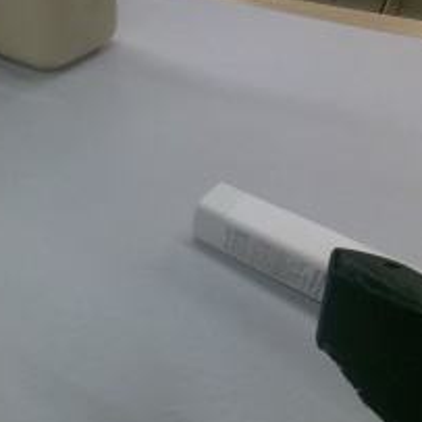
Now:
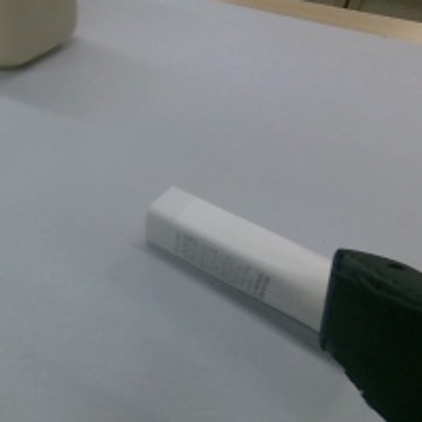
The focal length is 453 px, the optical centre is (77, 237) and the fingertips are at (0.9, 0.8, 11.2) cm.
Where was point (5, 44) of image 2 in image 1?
[45, 46]
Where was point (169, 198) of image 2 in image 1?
[218, 194]
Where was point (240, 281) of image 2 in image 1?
[293, 278]
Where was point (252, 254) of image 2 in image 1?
[305, 250]
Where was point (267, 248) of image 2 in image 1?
[323, 243]
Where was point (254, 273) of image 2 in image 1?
[310, 269]
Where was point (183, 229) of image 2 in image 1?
[234, 225]
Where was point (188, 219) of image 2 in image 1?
[238, 214]
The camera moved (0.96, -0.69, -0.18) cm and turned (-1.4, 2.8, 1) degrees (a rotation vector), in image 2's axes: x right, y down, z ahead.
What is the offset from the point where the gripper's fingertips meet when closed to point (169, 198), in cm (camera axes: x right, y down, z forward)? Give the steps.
In image 1: (218, 194)
Lens distortion: small
With the camera's turn undone = (218, 194) rotated by (1.4, -2.8, -1) degrees = (194, 181)
Disparity in x = 194 - 169 = 25 px
Pixels from centre = 194 - 77 = 117 px
Depth = (focal length * move right - pixels from centre * move ahead) / disparity = (453 * 0.96 - 117 * (-0.18)) / 25 = (434.88 - (-21.06)) / 25 = 455.94 / 25 = 18.2 cm
Right of the camera = (x - centre x) * depth / focal length = (169 - 77) * 18.2 / 453 = 3.7 cm
Down from the camera = (y - centre y) * depth / focal length = (198 - 237) * 18.2 / 453 = -1.6 cm
Offset = (right, down, depth) - fingertips = (3.7, -1.6, 18.2) - (0.9, 0.8, 11.2) = (2.8, -2.4, 7.0) cm
Is that point where the fingertips would close? no
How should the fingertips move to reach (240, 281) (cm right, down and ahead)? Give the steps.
In image 1: (293, 278)
Lens distortion: small
With the camera's turn undone = (293, 278) rotated by (1.4, -2.8, -1) degrees = (267, 263)
Disparity in x = 267 - 240 = 27 px
Pixels from centre = 267 - 77 = 190 px
Depth = (focal length * move right - pixels from centre * move ahead) / disparity = (453 * 0.96 - 190 * (-0.18)) / 27 = (434.88 - (-34.2)) / 27 = 469.08 / 27 = 17.4 cm
Right of the camera = (x - centre x) * depth / focal length = (240 - 77) * 17.4 / 453 = 6.3 cm
Down from the camera = (y - centre y) * depth / focal length = (281 - 237) * 17.4 / 453 = 1.7 cm
Offset = (right, down, depth) - fingertips = (6.3, 1.7, 17.4) - (0.9, 0.8, 11.2) = (5.4, 0.9, 6.2) cm
Is that point where the fingertips would close? no
